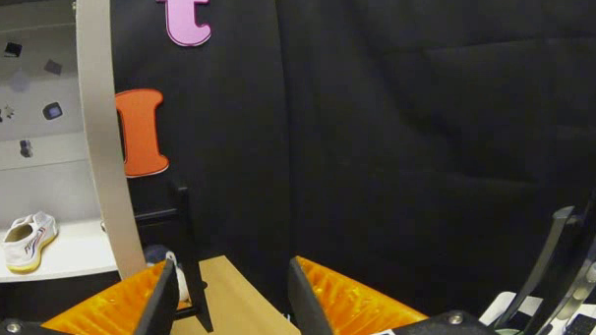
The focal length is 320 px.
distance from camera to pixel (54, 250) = 45.1 cm
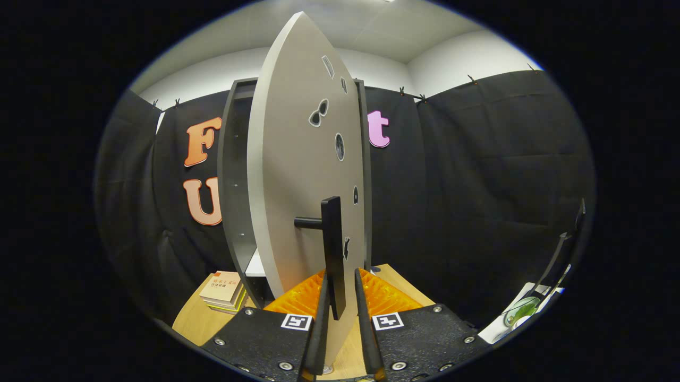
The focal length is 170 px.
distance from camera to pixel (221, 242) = 72.4 cm
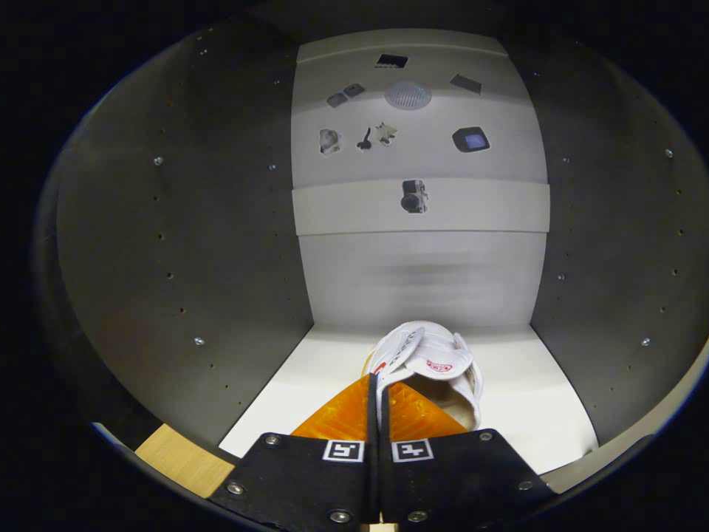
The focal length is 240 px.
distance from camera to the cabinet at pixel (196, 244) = 16.7 cm
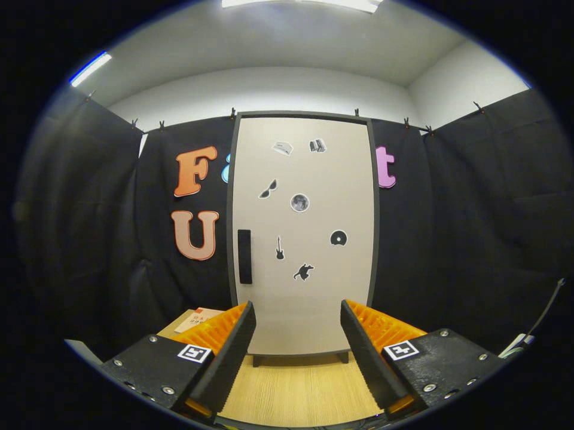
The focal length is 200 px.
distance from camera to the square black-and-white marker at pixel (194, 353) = 5.9 cm
